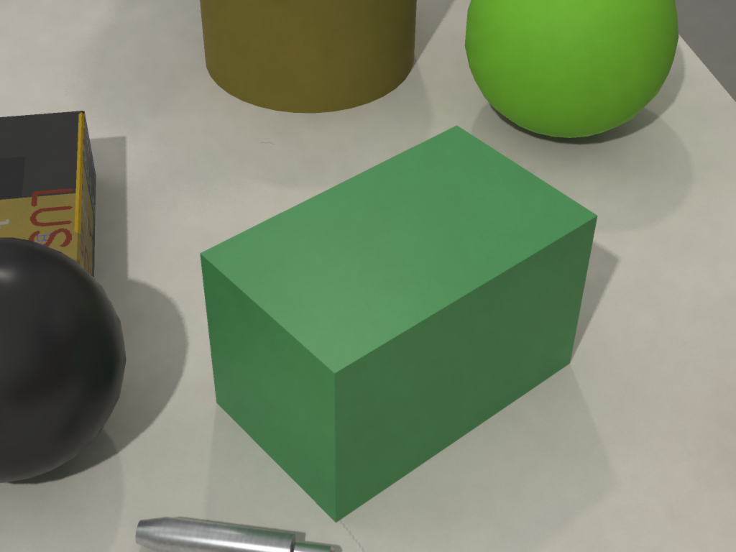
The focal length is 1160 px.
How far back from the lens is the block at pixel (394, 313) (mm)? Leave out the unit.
296

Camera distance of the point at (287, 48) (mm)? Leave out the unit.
449

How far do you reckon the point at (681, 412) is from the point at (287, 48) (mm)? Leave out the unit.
205

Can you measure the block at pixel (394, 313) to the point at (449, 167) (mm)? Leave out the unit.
65

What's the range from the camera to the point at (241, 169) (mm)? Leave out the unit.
439

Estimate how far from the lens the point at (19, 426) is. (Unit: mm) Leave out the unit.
292

